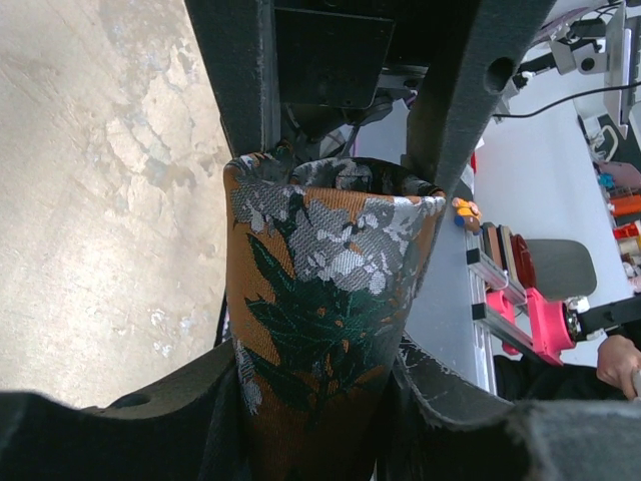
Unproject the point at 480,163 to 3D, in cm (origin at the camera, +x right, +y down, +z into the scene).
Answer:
(113.9, -54.5, 299.2)

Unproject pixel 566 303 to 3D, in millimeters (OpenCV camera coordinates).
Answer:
(571, 145, 956)

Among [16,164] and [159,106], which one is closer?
[16,164]

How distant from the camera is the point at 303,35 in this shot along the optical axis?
0.136m

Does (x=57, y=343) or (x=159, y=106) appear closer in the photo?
(x=57, y=343)

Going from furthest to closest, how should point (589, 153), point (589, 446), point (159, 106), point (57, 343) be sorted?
point (589, 153), point (159, 106), point (57, 343), point (589, 446)

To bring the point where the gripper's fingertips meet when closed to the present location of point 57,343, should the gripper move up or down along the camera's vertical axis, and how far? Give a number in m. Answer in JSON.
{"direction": "down", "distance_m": 0.036}

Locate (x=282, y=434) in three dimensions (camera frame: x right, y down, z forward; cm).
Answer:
(-0.8, 4.2, 9.3)

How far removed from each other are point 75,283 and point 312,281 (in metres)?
0.260

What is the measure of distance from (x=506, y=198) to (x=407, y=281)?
9.713 ft

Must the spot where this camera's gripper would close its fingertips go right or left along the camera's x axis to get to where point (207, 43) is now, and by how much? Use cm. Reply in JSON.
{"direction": "left", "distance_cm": 3.0}

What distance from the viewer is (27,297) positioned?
264 mm

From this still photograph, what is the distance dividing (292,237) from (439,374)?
4.2cm

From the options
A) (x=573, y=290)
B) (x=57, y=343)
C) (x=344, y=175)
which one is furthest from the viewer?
(x=573, y=290)

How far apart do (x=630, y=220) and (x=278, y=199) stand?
313.4cm

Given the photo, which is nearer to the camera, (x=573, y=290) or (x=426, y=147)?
(x=426, y=147)

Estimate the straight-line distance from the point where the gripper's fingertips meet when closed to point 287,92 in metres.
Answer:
0.085

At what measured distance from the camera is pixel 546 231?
100.69 inches

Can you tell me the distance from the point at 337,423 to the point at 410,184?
0.061 meters

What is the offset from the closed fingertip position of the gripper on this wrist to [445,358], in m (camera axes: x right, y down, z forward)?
(0.187, 0.151, 0.488)

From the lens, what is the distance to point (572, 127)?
107.23 inches

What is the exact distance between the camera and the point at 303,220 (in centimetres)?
7.6

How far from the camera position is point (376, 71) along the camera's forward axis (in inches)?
5.91

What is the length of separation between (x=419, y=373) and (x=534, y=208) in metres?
2.903

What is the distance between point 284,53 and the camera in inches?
5.65

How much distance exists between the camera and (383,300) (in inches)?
3.31

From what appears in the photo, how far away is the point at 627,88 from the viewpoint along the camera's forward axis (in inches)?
23.27
